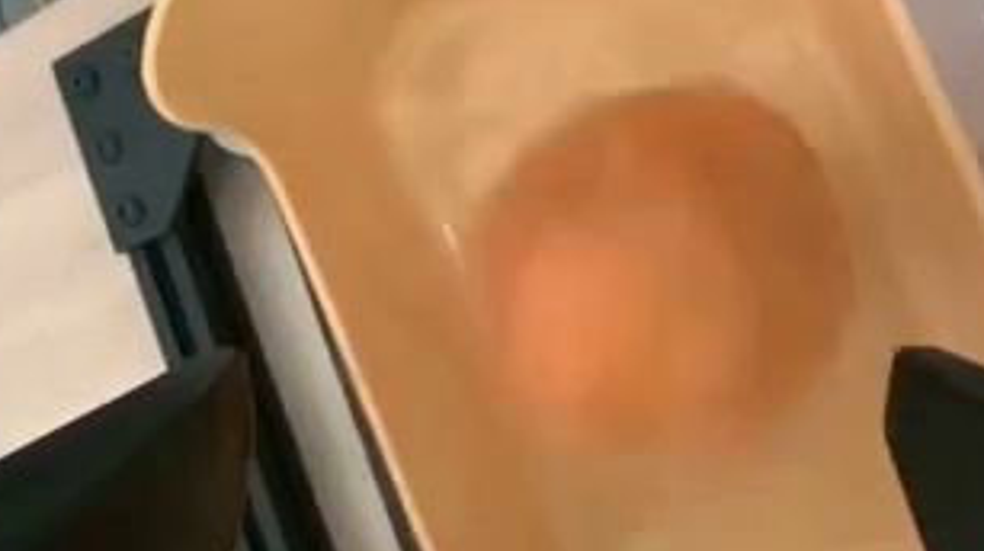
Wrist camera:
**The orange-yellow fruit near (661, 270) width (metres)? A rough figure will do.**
Maybe 0.09m.

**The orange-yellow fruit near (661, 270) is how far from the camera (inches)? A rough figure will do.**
10in, roughly.

